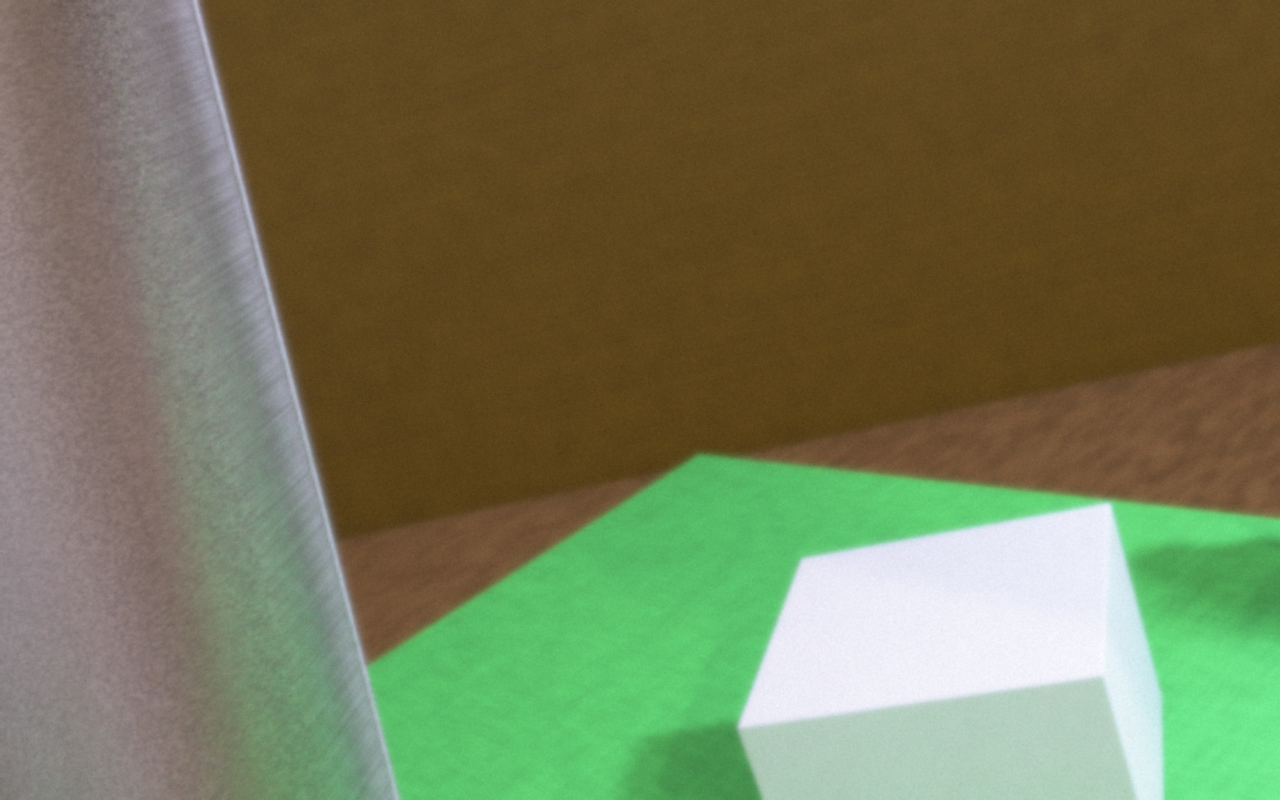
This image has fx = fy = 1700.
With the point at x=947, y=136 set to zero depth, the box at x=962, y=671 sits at -2.66 meters.
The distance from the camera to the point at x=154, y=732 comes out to 0.22 meters.
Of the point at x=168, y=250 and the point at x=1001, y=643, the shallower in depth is the point at x=168, y=250.
